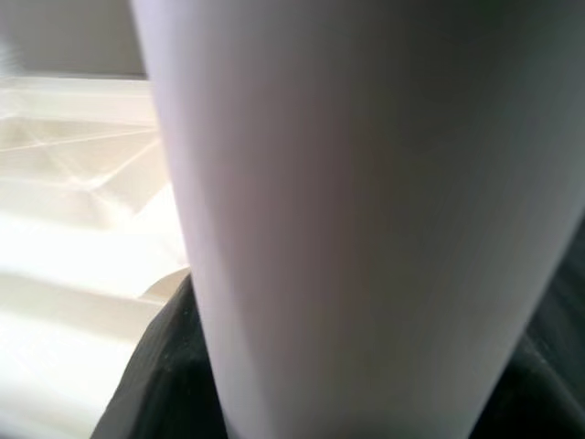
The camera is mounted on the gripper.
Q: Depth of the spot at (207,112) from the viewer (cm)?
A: The depth is 5.1 cm.
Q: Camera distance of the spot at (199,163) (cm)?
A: About 5.6 cm from the camera.
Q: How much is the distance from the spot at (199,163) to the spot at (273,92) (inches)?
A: It comes to 0.7 in.
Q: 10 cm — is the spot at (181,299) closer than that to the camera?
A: Yes.
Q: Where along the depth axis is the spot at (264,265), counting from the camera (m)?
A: 0.056 m, roughly.
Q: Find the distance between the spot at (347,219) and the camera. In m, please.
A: About 0.049 m from the camera.
